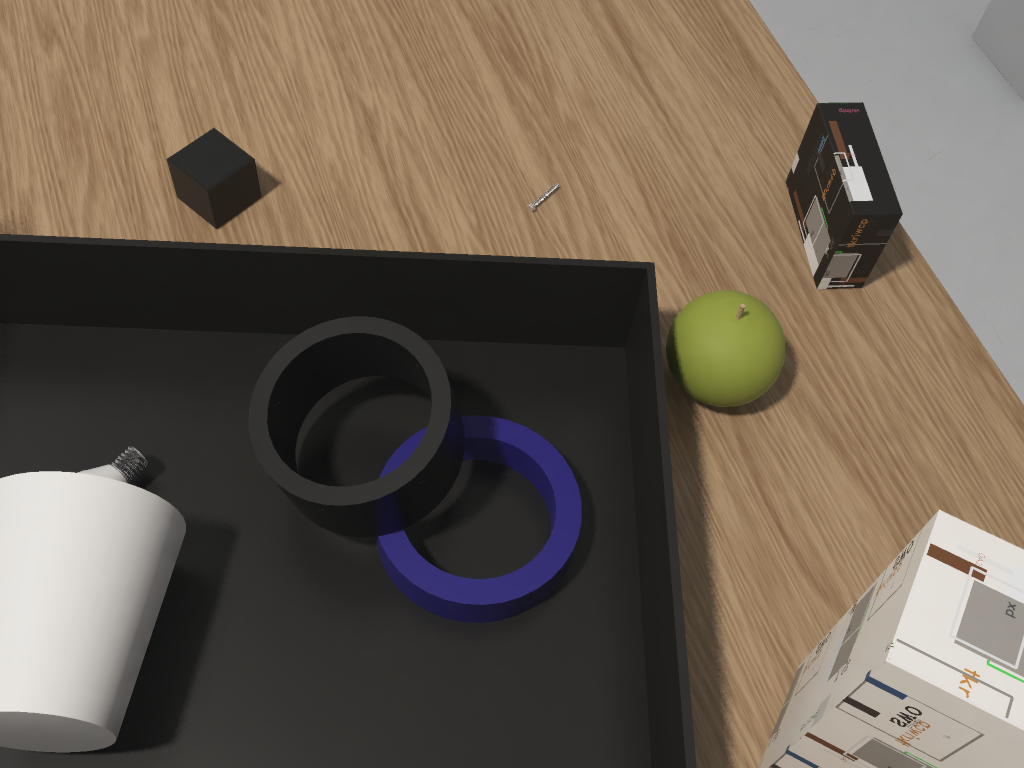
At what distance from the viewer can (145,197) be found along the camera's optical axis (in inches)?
26.14

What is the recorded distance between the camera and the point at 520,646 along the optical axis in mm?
531

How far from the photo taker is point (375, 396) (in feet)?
1.96

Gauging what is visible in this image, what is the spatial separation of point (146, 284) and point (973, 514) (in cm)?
44.9

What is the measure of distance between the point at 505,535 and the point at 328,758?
0.445 feet

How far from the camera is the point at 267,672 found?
0.52 meters

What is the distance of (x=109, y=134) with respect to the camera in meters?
0.69

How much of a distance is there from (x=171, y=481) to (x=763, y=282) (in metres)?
0.35

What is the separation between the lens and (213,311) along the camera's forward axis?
598 mm

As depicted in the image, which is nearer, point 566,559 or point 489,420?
point 566,559

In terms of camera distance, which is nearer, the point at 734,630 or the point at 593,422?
the point at 734,630

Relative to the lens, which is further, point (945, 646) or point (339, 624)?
point (339, 624)

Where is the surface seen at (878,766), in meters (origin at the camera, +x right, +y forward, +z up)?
(0.140, 0.426, -0.146)

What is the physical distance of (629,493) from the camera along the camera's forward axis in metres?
0.58

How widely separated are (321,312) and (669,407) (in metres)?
0.20

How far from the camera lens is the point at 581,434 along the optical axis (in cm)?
59.4

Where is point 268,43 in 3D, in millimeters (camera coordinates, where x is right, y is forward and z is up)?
(-162, 740, 226)

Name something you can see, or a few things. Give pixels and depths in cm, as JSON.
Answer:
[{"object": "block", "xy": [214, 177], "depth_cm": 63.0}, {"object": "box", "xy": [842, 196], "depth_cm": 61.7}]
